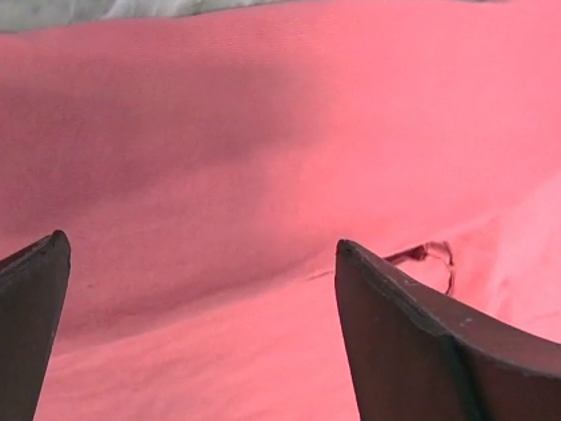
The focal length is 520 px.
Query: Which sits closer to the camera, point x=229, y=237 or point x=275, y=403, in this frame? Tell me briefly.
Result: Point x=229, y=237, by the look of it.
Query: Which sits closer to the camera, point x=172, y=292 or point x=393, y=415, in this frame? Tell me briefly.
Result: Point x=393, y=415, by the look of it.
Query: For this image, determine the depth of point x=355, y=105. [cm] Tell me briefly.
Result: About 22 centimetres from the camera.
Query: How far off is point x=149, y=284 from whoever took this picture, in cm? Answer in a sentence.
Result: It's about 21 centimetres away.
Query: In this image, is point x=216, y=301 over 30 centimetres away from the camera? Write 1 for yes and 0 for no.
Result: 0
